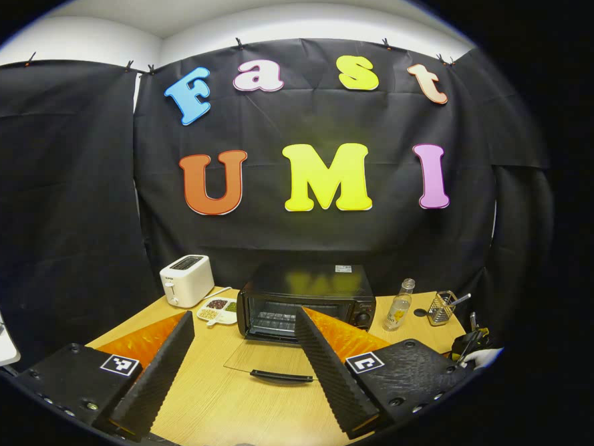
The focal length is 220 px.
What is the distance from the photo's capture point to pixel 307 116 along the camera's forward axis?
2.415 feet

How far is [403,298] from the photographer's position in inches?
19.25

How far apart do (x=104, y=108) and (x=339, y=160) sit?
1.053m

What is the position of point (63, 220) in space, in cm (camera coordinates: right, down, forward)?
(-83.8, -1.1, 42.1)

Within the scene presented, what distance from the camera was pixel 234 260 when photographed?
814mm

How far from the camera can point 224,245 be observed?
0.813 metres

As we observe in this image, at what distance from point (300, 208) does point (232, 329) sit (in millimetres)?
528

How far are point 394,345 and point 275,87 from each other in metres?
0.939

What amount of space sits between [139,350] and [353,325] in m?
0.456

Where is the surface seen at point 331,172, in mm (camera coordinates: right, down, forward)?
(133, -211, 773)

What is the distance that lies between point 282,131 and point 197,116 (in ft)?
1.253

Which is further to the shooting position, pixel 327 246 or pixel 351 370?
pixel 327 246

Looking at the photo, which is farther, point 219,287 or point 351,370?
point 219,287

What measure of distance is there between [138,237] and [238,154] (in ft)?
2.001

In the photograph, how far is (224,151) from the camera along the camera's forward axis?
2.539 ft

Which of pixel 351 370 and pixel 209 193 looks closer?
pixel 351 370

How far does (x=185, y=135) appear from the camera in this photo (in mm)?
762

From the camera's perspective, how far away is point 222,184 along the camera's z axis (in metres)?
0.792

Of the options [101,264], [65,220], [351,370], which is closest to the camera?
[351,370]

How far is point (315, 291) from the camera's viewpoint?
0.459 metres

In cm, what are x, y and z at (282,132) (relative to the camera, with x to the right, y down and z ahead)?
(-3.8, -39.5, 75.4)

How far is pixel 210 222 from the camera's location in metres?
0.809

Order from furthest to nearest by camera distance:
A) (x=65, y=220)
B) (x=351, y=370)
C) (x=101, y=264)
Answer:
(x=101, y=264)
(x=65, y=220)
(x=351, y=370)
